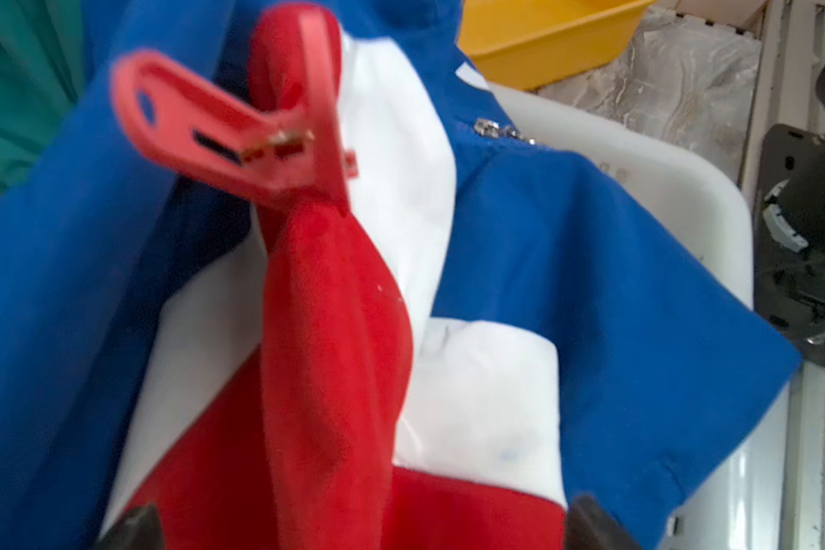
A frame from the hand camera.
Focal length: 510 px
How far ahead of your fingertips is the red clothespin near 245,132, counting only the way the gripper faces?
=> 20 mm ahead.
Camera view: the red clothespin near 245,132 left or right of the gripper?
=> Left.
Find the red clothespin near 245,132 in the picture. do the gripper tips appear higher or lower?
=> In the picture, the gripper tips appear lower than the red clothespin near 245,132.
